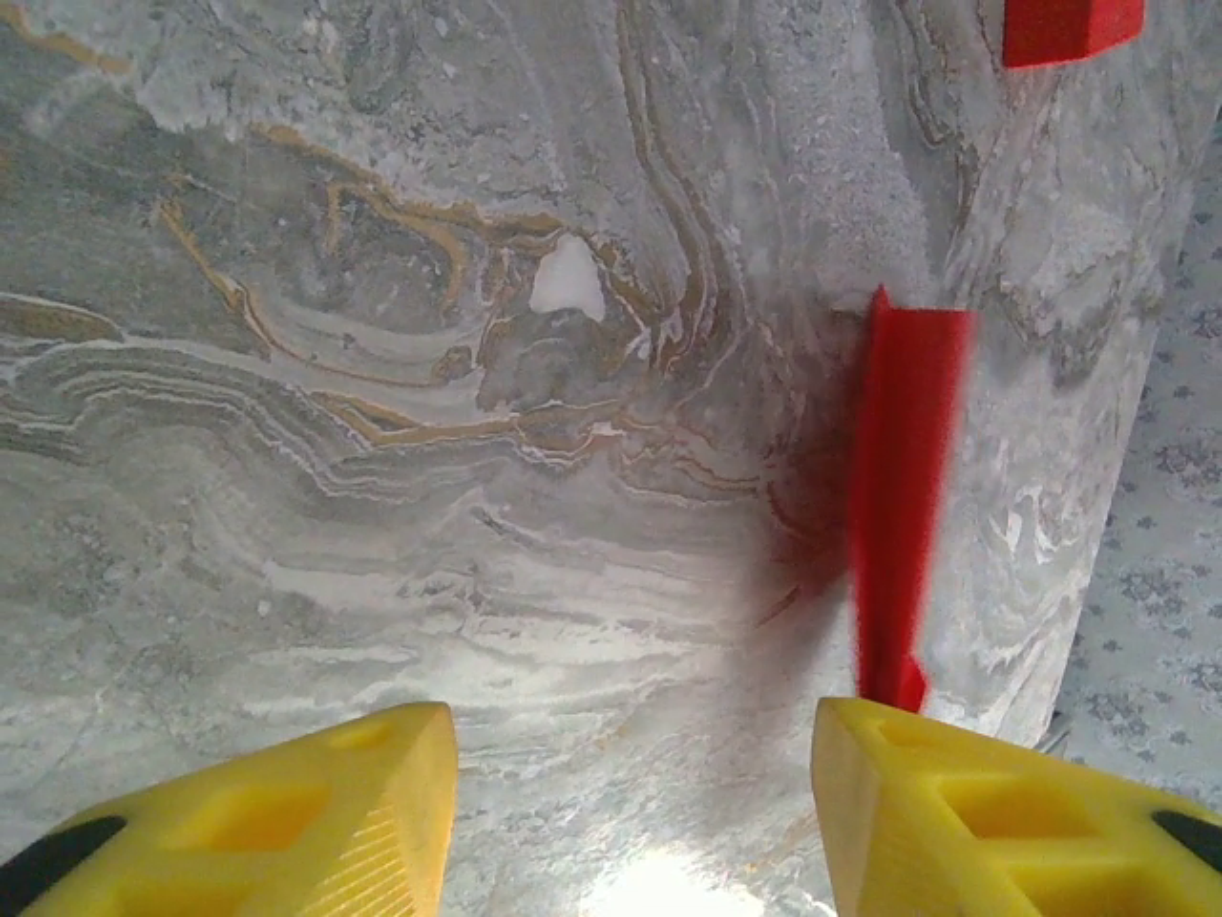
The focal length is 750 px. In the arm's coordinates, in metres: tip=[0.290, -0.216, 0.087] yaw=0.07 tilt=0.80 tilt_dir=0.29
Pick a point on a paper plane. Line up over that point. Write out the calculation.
Paper plane: at (907, 497)
Spot straight below the gripper: (357, 565)
Gap right in the picture ≈ 0.179 m
Gap up in the picture ≈ -0.025 m (as if seen from straight overhead; perspective puts the point's pixel above the landing spot)
Picture right, in the arm's axes = (cos(yaw), sin(yaw)) = (cos(0.07), sin(0.07)) = (0.998, 0.070)
Picture up, in the arm's axes = (-sin(yaw), cos(yaw)) = (-0.070, 0.998)
Move = gap right * picture right + gap up * picture up = 0.179 * (0.998, 0.070) + (-0.025) * (-0.070, 0.998) = (0.180, -0.012) m
Goal = tip + move = (0.290, -0.216) + (0.180, -0.012) = (0.470, -0.228) m
Length of the move = sqrt(0.180^2 + (-0.012)^2) = 0.180 m
Lined up to begin with (within 0.02 m)? 0.180 >= 0.02, so no
